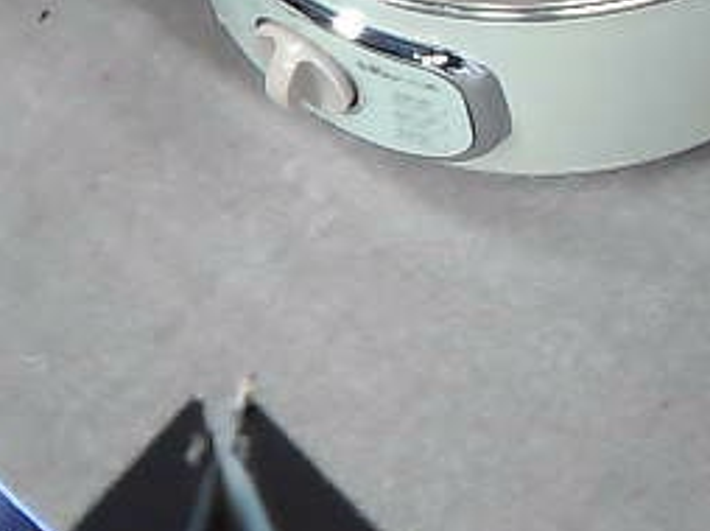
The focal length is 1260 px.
Splitting the image down the middle and listing items per half, on which half's list, right or left, does the pot at (605, 26) appear?
right
Suppose a robot drags the pot at (605, 26) a little to the right. Relative to the image, is that away from the centre or toward the centre?
away from the centre
